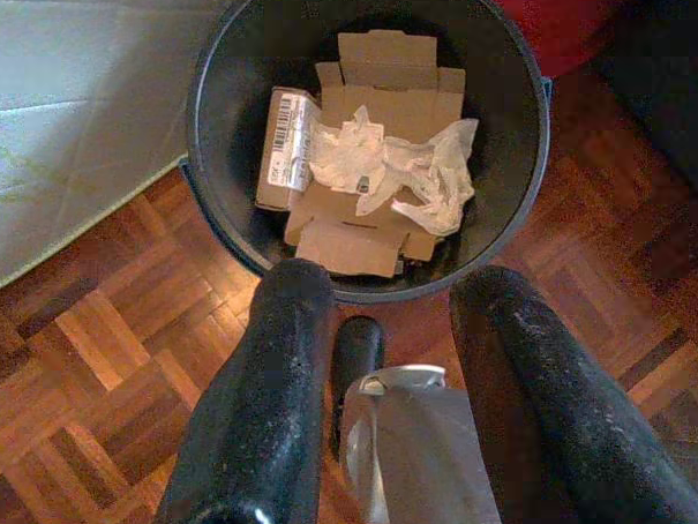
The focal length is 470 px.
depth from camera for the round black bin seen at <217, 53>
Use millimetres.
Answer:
388 millimetres.
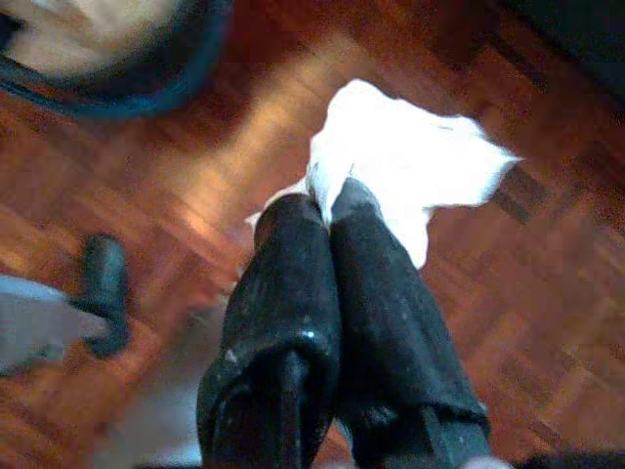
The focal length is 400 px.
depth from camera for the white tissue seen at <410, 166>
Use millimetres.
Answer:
108 millimetres.
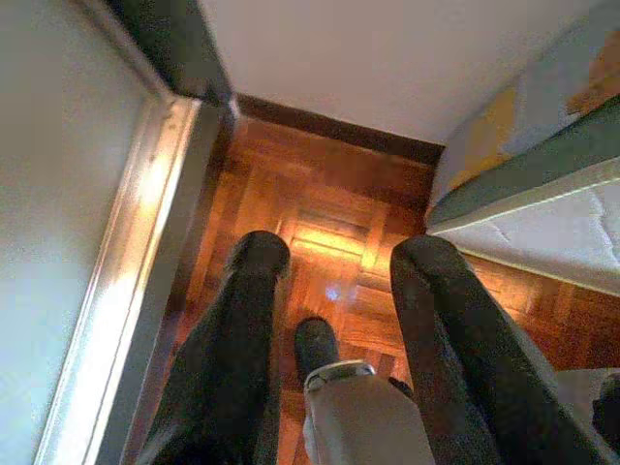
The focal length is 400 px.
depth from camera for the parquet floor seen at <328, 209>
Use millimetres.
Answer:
669 millimetres.
